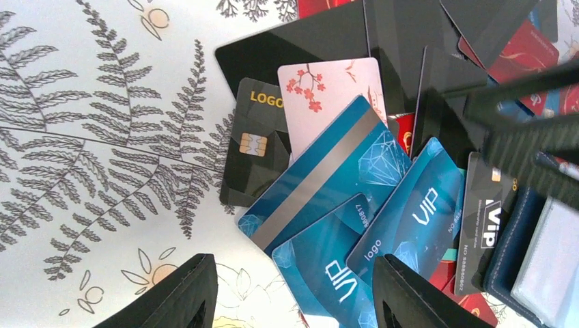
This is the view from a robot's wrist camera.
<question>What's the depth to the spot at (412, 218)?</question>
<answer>~15.8 cm</answer>
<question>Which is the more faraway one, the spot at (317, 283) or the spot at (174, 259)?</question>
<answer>the spot at (317, 283)</answer>
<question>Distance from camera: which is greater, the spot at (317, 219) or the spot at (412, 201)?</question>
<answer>the spot at (412, 201)</answer>
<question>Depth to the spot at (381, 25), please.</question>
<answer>~15.3 cm</answer>
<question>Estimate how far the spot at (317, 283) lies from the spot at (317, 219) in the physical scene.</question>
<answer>~3.0 cm</answer>
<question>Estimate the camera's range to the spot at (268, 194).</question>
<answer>~12.9 cm</answer>
